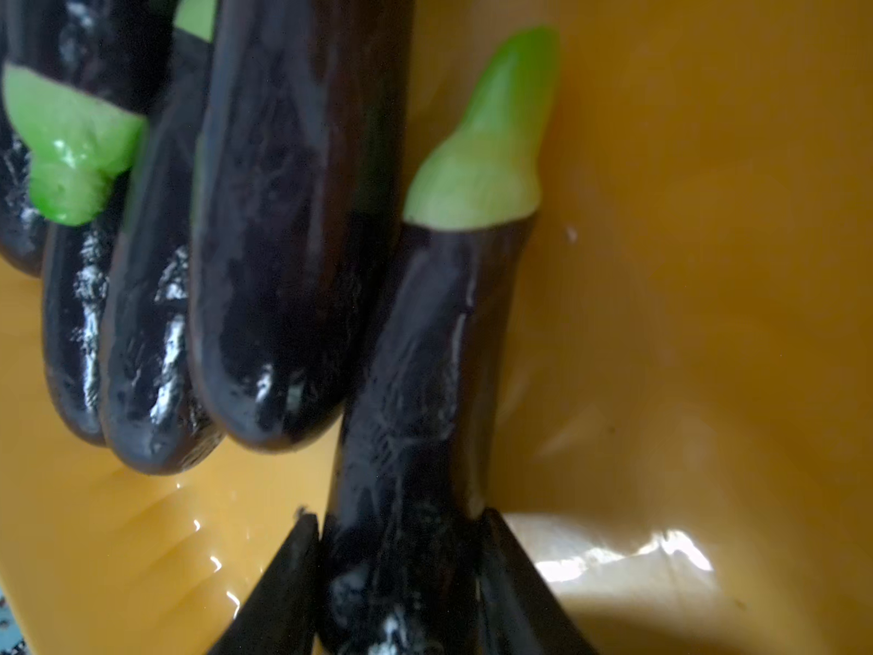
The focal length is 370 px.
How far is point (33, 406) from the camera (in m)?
0.156
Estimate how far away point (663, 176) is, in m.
0.068
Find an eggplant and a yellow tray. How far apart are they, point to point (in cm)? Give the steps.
Eggplant: pixel (405, 503), depth ≈ 6.9 cm
Yellow tray: pixel (700, 467), depth ≈ 7.5 cm
Gap in the image plane ≈ 6.1 cm
Depth gap = 7.5 − 6.9 = 0.6 cm
Distance = √(gap in the image plane² + depth gap²) = √(6.1² + 0.6²) = 6.1 cm
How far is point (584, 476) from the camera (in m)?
0.088
